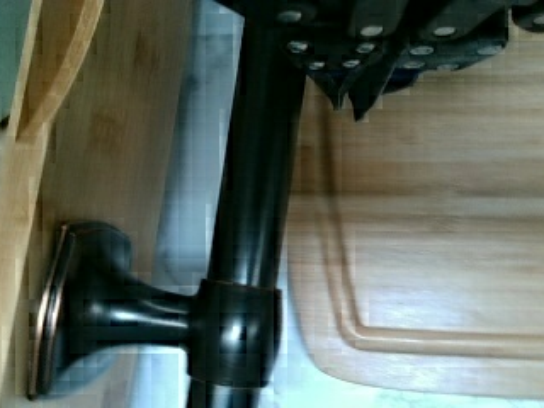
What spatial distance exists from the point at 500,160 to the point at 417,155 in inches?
1.32

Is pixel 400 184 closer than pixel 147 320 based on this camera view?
No

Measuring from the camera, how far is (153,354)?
228 mm

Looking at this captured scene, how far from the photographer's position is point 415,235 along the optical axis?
22.1 centimetres

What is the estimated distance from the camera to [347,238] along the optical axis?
0.225 m

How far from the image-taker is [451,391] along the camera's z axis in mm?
216

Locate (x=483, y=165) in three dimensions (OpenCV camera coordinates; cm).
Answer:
(8.8, -1.6, 22.3)

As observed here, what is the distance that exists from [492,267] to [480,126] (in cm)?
5.9

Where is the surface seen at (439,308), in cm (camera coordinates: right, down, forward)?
(6.8, 4.3, 21.8)

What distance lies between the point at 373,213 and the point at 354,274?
0.089 ft

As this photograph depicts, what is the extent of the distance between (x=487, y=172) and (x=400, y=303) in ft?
0.214

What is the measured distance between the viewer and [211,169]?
0.242 meters

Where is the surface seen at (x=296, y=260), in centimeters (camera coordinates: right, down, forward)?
(1.1, 2.5, 22.6)

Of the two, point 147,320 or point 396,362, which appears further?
point 396,362

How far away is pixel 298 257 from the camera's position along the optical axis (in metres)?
0.226

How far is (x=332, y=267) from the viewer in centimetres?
22.4

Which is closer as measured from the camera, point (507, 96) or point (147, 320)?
point (147, 320)

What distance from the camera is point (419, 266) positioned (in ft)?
0.722

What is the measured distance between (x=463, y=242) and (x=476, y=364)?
0.049 metres

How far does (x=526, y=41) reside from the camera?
0.228 m

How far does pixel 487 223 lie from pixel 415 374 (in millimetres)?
68
